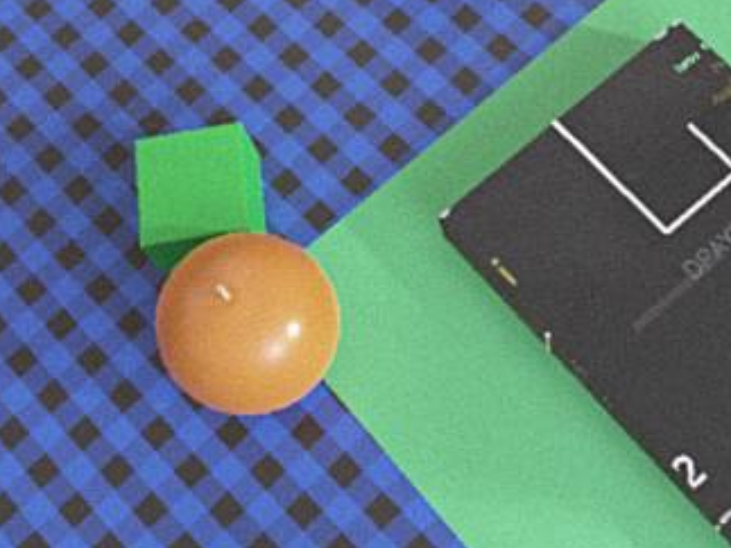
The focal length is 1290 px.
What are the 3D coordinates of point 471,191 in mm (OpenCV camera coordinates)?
(46, -35, 550)

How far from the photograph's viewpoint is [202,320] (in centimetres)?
50.1

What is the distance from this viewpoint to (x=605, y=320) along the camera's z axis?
1.713 feet

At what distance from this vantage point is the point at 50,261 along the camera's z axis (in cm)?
59.6

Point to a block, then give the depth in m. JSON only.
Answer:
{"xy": [195, 191], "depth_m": 0.555}

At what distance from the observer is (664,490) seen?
0.518 meters

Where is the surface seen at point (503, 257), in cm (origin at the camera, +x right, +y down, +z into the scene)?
(5.8, -0.7, 53.8)

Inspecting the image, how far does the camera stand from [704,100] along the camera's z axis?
54.7 centimetres

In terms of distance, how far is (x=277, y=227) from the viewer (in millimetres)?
584

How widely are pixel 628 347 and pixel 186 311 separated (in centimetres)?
17.7

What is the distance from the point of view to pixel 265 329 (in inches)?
19.61

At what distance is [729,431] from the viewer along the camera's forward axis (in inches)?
19.67
